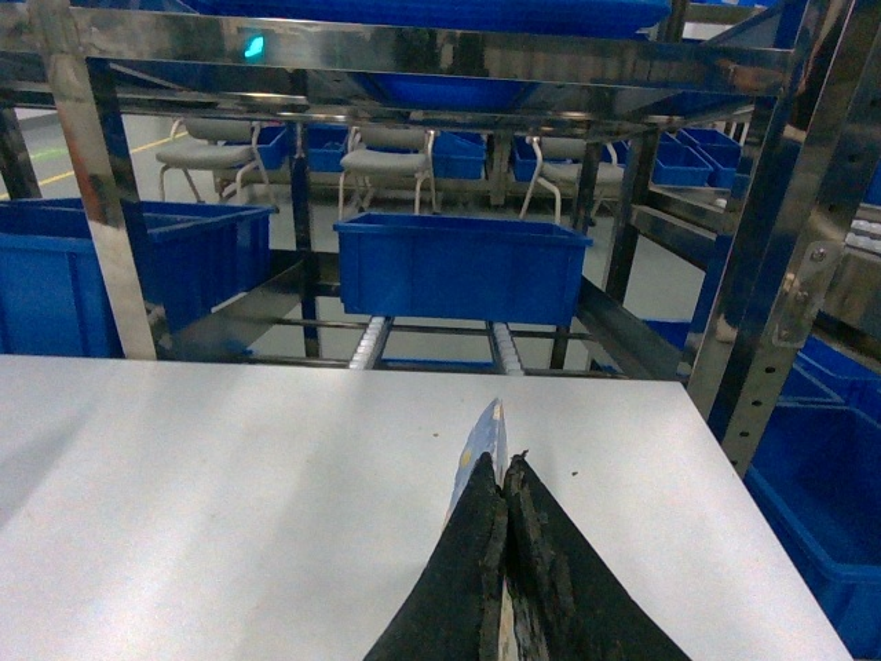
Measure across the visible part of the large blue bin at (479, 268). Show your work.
Real span ~ 44.1 cm
Edges: (340, 262), (580, 274)
Apparent span = sqrt((580 - 340)**2 + (274 - 262)**2) = 240 px
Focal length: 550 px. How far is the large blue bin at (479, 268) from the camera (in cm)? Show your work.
Depth = focal length * real span / apparent span = 550 * 44.1 / 240 = 101.1 cm
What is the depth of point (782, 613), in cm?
37.4
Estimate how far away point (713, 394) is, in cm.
64.2
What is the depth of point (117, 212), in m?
0.539
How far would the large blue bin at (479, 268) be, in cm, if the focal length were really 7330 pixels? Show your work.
Depth = focal length * real span / apparent span = 7330 * 44.1 / 240 = 1346.9 cm
